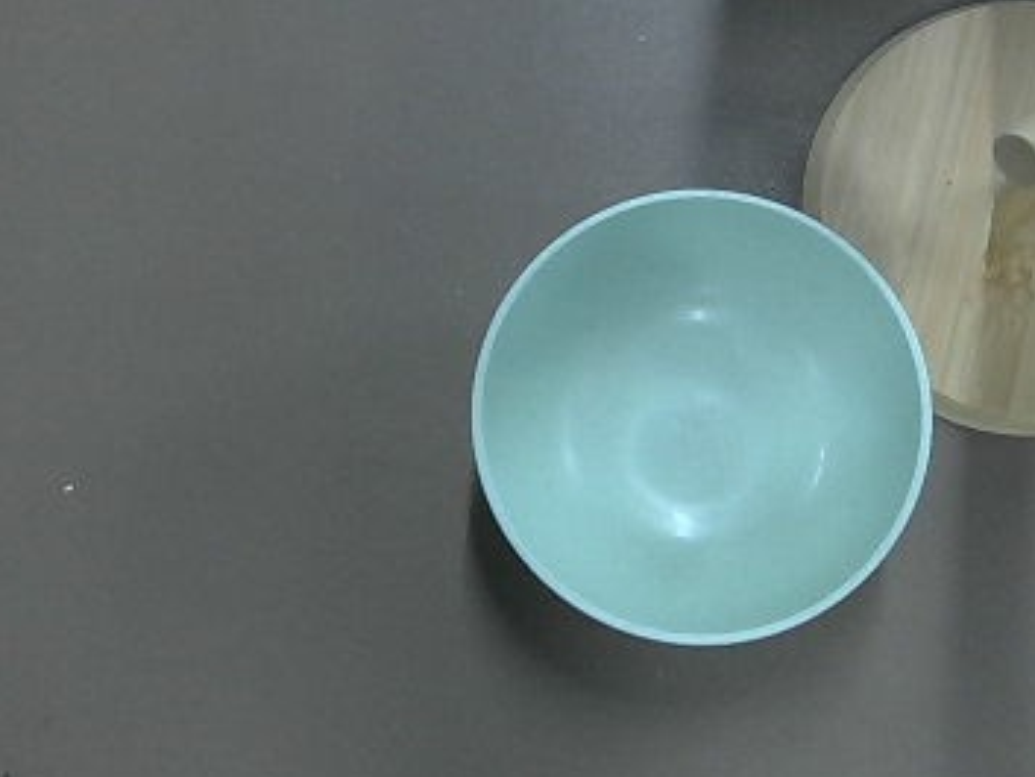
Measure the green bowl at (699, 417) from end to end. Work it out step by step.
True size ≈ 13.3 cm
Edges: (473, 417), (930, 417)
Apparent size = 930 - 473 = 457 px
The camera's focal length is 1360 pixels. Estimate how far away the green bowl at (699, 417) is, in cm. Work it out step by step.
Distance = focal length × true size / apparent size = 1360 × 13.3 / 457 = 39.6 cm
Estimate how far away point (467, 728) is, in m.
0.432
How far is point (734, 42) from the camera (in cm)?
47.3
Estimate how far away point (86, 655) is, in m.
0.433
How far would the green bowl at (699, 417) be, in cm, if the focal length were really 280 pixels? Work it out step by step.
Distance = focal length × true size / apparent size = 280 × 13.3 / 457 = 8.1 cm
